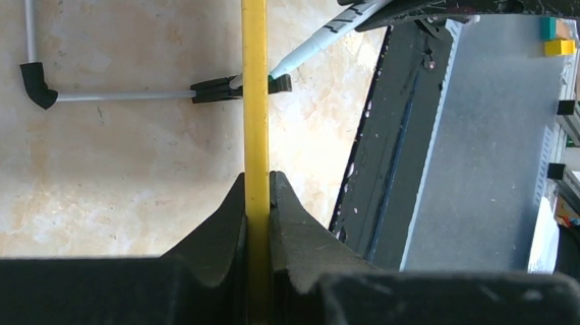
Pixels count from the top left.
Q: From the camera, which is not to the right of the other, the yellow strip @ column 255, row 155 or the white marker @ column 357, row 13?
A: the yellow strip
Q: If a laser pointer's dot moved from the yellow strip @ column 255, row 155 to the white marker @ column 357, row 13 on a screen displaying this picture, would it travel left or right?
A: right
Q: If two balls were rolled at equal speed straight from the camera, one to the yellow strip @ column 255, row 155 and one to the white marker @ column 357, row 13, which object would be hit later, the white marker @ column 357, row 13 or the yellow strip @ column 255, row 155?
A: the white marker
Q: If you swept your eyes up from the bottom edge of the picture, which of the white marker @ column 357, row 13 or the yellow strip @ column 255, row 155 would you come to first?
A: the yellow strip
